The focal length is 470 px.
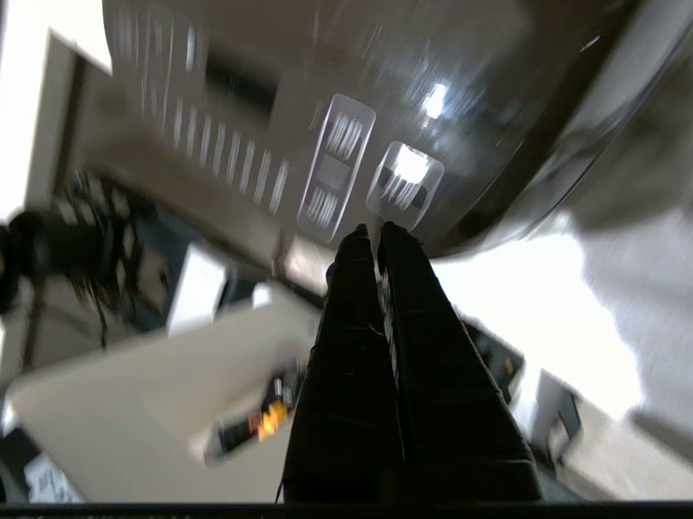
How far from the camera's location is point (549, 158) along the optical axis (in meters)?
0.146

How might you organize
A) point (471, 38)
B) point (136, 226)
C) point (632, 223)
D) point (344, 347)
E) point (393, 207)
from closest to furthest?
point (344, 347) → point (471, 38) → point (393, 207) → point (632, 223) → point (136, 226)

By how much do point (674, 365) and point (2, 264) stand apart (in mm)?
581

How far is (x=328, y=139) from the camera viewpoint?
0.596 feet

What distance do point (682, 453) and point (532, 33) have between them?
30.0 cm

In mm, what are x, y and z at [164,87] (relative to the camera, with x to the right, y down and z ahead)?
(-90, -86, 234)

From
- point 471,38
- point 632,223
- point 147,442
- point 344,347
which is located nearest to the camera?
point 344,347

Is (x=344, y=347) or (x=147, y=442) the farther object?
(x=147, y=442)

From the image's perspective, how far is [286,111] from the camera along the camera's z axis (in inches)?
7.48

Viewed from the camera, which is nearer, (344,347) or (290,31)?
(344,347)

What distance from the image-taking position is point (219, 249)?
47.8cm

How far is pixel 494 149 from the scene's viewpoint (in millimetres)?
147

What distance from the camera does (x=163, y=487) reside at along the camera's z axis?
0.222 metres

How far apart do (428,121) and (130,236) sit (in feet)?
1.580

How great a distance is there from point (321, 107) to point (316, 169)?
2.4 cm

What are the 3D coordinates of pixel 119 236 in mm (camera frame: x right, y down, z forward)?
(-268, -28, 552)

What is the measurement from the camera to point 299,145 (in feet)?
0.625

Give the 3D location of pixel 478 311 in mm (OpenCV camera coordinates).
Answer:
(99, 39, 350)

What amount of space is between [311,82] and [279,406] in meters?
0.352

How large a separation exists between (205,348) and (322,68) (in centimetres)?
22.5

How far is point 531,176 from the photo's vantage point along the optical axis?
0.149 m

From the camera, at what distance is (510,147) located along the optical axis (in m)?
0.144

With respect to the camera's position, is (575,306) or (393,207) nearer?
(393,207)
